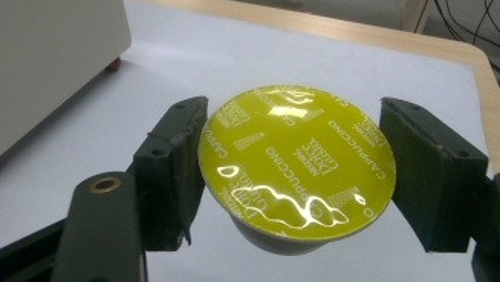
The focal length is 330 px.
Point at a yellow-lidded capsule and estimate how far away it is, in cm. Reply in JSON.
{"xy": [295, 158], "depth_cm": 8.5}
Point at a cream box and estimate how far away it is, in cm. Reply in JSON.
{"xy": [14, 29], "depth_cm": 18.5}
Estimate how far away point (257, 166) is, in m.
0.084
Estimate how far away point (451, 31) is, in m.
1.790
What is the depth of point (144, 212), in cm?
7.3
